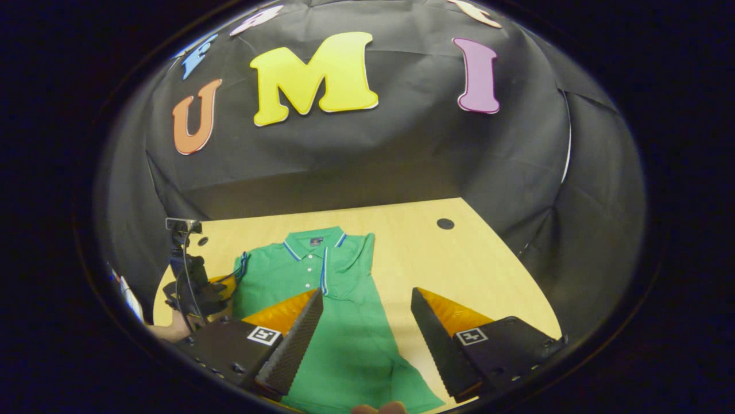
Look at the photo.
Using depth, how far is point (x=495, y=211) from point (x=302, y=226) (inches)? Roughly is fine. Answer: Approximately 27 inches.
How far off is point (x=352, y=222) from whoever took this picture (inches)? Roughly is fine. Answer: Around 22 inches.
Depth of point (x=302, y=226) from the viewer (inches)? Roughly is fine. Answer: I'd estimate 21 inches.
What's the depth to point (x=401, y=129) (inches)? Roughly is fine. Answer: 17 inches or so.
